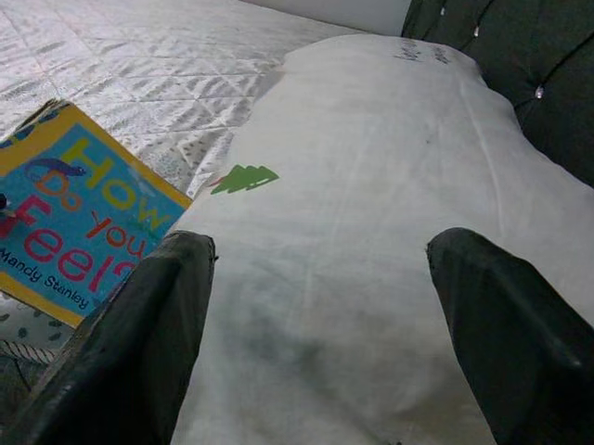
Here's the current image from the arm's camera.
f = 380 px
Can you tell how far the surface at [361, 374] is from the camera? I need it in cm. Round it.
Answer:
21 cm
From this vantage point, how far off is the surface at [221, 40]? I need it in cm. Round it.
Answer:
89 cm
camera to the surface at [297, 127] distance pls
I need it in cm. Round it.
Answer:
30 cm
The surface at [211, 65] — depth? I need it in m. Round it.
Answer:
0.75 m
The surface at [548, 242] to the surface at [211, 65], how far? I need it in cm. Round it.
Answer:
70 cm
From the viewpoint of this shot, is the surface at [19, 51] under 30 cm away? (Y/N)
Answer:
N
